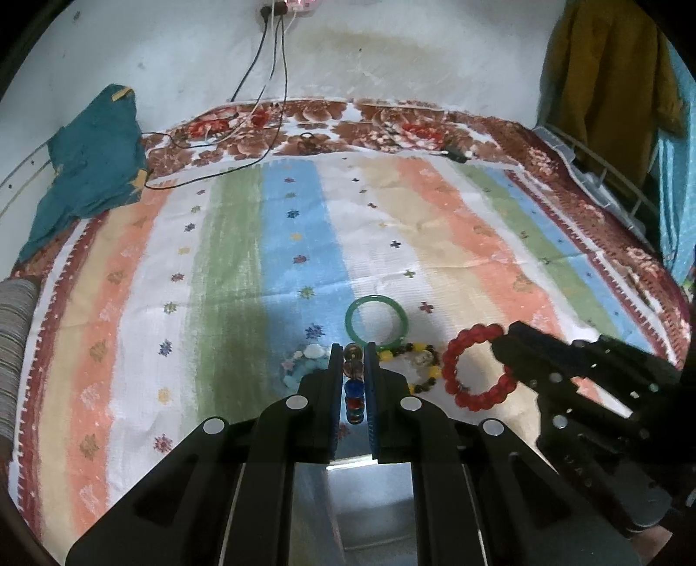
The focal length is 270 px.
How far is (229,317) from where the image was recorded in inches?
11.88

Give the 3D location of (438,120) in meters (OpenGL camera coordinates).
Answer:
(0.308, 0.598, -0.789)

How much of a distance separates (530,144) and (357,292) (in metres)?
1.04

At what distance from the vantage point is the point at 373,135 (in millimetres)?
693

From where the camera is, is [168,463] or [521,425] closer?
[168,463]

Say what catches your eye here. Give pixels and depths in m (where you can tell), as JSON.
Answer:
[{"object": "dark-and-yellow bead bracelet", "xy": [416, 364]}, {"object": "red bead bracelet", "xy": [476, 364]}, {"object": "pale blue shell bracelet", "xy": [305, 364]}, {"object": "green bangle", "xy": [377, 321]}, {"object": "teal cloth", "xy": [92, 170]}, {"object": "striped blanket", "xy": [457, 244], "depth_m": 0.421}]

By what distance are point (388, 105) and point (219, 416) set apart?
3.205ft

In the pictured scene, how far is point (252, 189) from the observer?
0.48 meters

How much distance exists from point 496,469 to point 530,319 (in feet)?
1.23

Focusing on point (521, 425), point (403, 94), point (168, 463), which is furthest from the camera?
point (403, 94)

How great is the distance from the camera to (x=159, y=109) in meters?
0.58

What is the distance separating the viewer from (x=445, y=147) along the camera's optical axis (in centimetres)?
71.2

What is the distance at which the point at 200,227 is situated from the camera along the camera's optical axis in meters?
0.40

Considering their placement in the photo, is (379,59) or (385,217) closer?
(385,217)

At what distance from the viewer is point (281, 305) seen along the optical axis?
0.32 m

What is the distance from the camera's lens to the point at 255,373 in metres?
0.26

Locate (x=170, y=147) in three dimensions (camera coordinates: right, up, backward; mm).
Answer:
(-542, 414, -578)

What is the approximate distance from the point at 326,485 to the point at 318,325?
179mm
